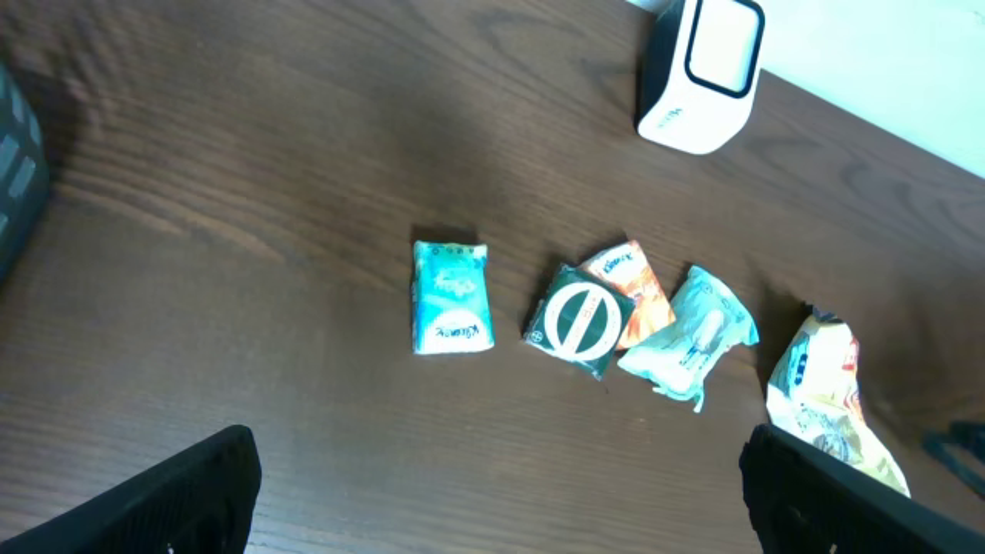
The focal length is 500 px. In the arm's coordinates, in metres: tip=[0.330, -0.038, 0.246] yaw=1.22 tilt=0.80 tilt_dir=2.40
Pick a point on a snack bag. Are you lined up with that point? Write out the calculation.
Snack bag: pixel (621, 266)
Going straight down, the gripper lands at: (350, 425)
Offset right in the image ~ 0.190 m
Offset up in the image ~ 0.120 m
Image right, in the arm's axes = (cos(yaw), sin(yaw)) = (cos(1.22), sin(1.22)) = (0.344, 0.939)
Image up, in the arm's axes = (-sin(yaw), cos(yaw)) = (-0.939, 0.344)
Move = offset right * image right + offset up * image up = 0.190 * (0.344, 0.939) + 0.120 * (-0.939, 0.344) = (-0.047, 0.220) m
Target = tip + move = (0.330, -0.038) + (-0.047, 0.220) = (0.283, 0.182) m
Distance to move = sqrt((-0.047)**2 + 0.220**2) = 0.225 m
Lined up (within 0.02 m)? 0.225 >= 0.02, so no
